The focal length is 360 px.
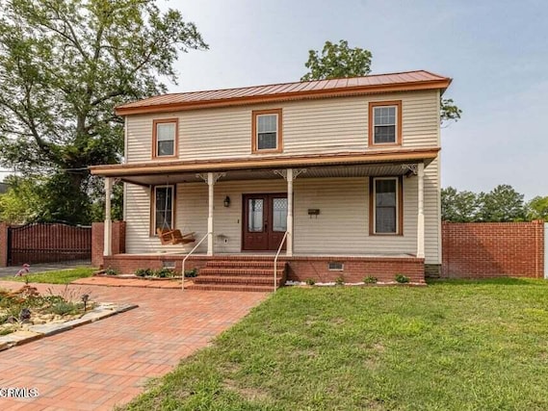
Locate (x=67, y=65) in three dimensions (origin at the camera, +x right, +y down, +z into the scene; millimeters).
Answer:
(-11503, -7790, 19464)

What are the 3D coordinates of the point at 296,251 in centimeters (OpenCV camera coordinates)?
(70, 148, 1144)

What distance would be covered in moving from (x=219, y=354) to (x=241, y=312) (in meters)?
2.31

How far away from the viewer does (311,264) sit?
9.61 meters

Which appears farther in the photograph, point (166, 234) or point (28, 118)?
point (28, 118)

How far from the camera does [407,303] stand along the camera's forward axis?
6753 millimetres

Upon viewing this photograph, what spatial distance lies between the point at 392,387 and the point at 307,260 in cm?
643

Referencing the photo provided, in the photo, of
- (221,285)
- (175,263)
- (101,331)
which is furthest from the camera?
(175,263)

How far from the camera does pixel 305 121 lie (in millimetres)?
11624

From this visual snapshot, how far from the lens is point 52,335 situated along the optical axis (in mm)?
4846

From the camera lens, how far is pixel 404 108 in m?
11.0

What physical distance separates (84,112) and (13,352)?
1874cm

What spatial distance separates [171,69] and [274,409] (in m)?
24.1

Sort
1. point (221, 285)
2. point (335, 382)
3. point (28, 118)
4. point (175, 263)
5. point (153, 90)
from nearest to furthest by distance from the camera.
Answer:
point (335, 382) → point (221, 285) → point (175, 263) → point (28, 118) → point (153, 90)

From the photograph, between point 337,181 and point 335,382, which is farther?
point 337,181

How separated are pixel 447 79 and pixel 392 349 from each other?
901cm

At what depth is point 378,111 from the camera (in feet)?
36.7

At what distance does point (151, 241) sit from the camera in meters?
12.4

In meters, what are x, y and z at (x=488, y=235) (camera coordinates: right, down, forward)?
(6.22, 0.87, 10.57)

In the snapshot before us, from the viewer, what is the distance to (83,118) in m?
19.9

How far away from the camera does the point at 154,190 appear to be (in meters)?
12.7

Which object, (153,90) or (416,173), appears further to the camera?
(153,90)

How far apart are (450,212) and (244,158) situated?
2482 centimetres
